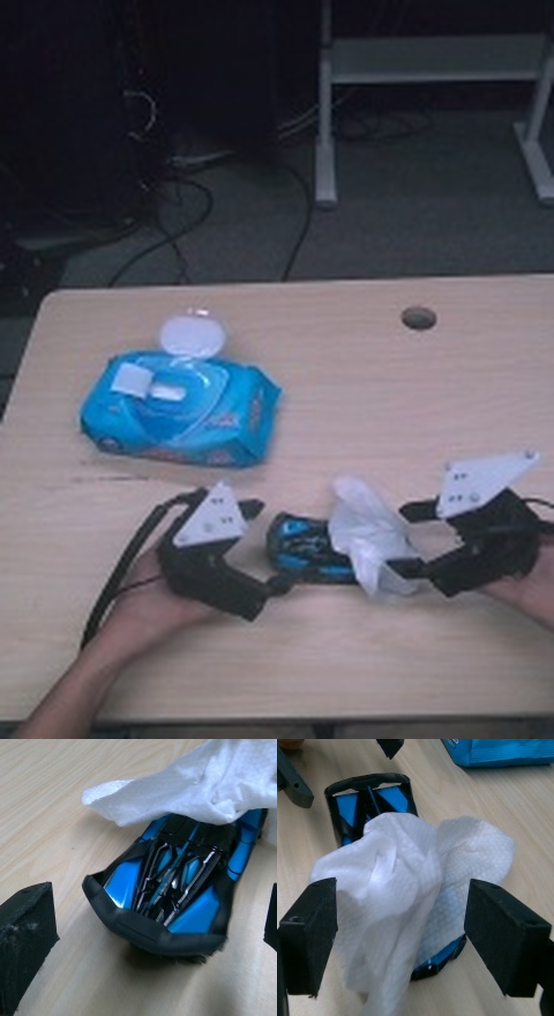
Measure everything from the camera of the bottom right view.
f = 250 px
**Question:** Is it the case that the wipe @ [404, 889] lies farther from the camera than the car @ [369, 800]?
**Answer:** No

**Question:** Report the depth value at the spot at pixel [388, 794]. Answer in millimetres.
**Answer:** 193

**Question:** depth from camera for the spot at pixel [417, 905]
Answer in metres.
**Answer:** 0.096

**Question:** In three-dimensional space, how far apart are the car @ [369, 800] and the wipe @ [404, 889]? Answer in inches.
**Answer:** 4.5

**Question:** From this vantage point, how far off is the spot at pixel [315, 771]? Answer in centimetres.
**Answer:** 24.0

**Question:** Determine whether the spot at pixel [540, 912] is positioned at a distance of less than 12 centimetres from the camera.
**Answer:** No

